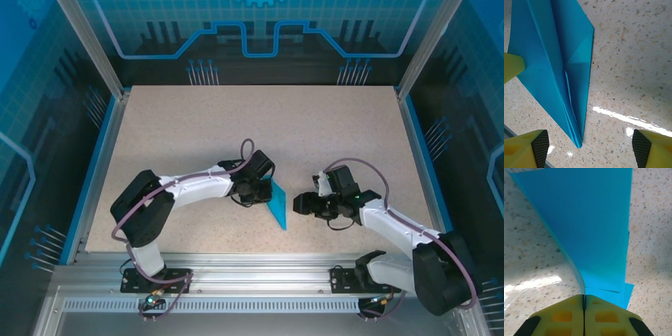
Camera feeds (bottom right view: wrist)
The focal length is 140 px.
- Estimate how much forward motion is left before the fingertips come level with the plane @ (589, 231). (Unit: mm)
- 52 millimeters
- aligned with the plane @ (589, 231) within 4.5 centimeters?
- yes
